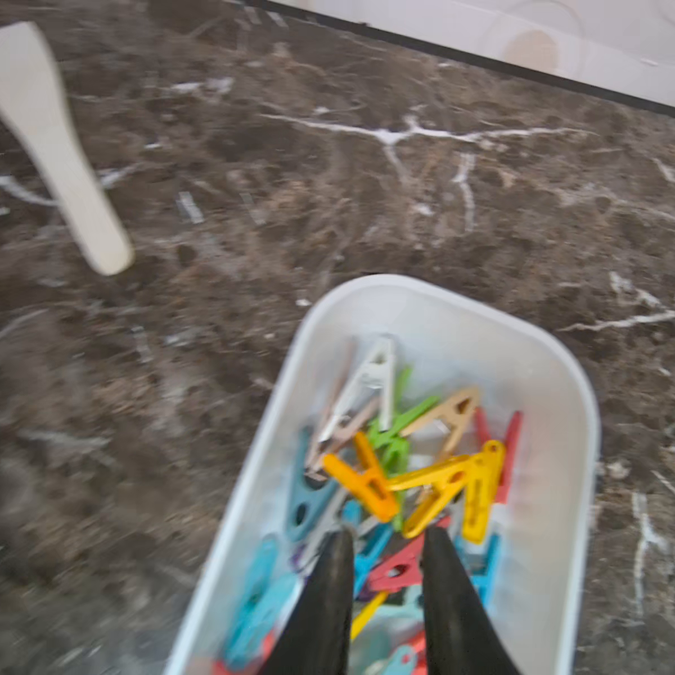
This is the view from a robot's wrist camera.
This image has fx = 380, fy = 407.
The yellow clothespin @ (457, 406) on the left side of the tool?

no

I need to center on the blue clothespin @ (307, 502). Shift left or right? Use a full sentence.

The blue clothespin @ (307, 502) is positioned to the gripper's left.

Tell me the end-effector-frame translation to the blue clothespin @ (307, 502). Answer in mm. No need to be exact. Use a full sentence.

Measured from the fingertips in gripper coordinates, the blue clothespin @ (307, 502) lies 46 mm to the left, 90 mm down and 93 mm forward.

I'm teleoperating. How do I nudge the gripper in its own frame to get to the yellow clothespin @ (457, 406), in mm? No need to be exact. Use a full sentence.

Measured from the fingertips in the gripper frame, the yellow clothespin @ (457, 406) lies 46 mm to the right, 63 mm down and 142 mm forward.

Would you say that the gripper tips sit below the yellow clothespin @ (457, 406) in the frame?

Yes.

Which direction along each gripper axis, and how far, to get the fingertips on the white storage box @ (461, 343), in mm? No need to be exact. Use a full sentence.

The TCP reaches the white storage box @ (461, 343) after a tool-frame translation of 46 mm to the right, 23 mm down and 150 mm forward.

